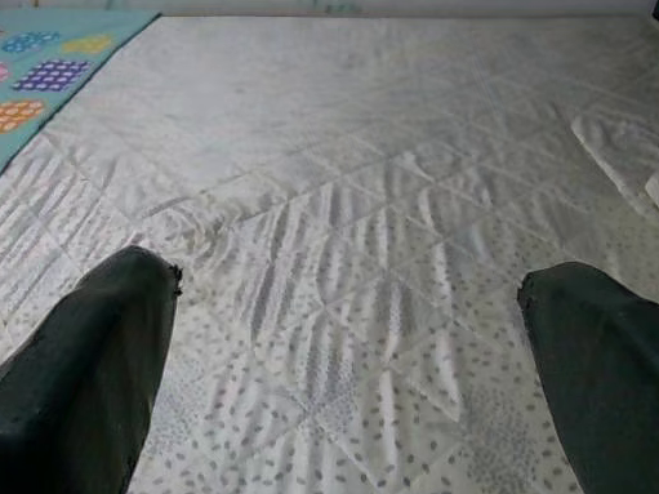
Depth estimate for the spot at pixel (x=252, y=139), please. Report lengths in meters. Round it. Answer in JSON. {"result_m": 0.86}
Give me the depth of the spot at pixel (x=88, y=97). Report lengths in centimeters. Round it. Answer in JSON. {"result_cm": 99}
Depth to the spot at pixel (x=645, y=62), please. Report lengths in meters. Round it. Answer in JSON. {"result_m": 1.05}
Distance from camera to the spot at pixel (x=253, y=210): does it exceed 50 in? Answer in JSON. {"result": false}
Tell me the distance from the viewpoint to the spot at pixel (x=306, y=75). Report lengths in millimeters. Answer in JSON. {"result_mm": 1039}
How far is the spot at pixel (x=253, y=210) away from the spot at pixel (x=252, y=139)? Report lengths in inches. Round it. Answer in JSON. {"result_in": 8}
